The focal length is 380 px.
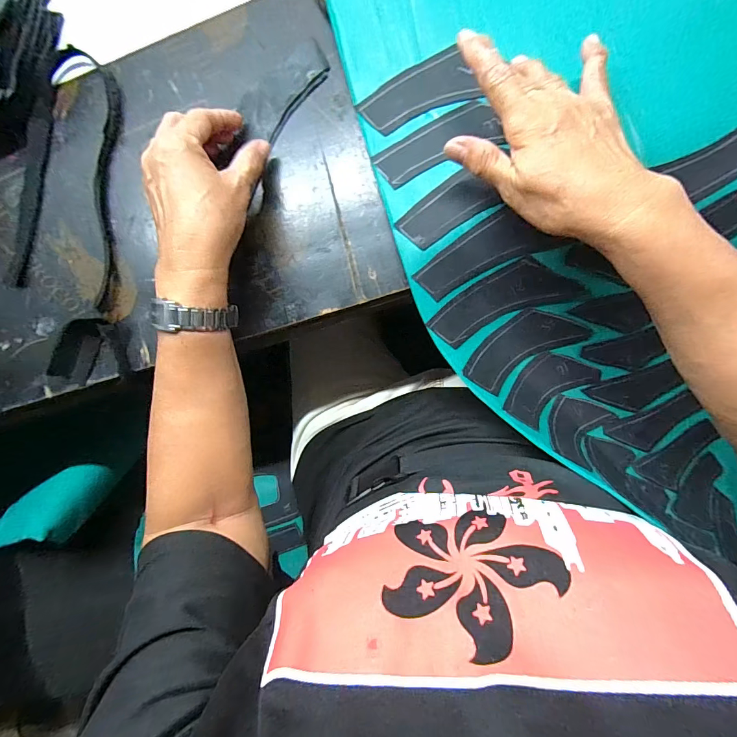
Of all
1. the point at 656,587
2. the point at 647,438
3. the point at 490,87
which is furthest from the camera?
the point at 647,438

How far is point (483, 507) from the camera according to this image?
23.2 cm

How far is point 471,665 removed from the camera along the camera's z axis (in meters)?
0.172

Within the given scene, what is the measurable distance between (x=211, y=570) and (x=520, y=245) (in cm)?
33.1

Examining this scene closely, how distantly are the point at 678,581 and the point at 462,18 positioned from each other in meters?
0.409

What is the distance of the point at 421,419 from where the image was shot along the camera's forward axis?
37.4 cm

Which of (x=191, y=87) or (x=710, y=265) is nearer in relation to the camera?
(x=710, y=265)

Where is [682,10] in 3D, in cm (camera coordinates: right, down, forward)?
(24.1, -27.6, 29.6)

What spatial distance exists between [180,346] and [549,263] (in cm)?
29.7

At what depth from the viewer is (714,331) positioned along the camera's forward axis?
23.4 cm

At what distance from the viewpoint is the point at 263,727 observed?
15.7 centimetres

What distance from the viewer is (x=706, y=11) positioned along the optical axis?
0.966ft

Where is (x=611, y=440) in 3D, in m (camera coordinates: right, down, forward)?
(0.229, 0.068, 0.363)

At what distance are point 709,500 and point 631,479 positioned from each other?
138 mm

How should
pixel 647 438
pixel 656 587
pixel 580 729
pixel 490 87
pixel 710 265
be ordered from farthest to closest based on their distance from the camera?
pixel 647 438 → pixel 490 87 → pixel 710 265 → pixel 656 587 → pixel 580 729

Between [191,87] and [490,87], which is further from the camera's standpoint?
[191,87]

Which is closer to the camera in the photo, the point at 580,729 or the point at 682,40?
the point at 580,729

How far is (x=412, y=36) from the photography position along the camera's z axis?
1.020 ft

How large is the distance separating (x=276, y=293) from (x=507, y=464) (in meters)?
0.234

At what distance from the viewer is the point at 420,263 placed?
31.1 cm

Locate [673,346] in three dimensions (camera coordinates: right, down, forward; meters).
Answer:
(0.208, -0.015, 0.263)

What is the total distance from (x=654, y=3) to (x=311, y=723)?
0.515m

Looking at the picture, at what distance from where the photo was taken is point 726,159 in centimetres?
29.1
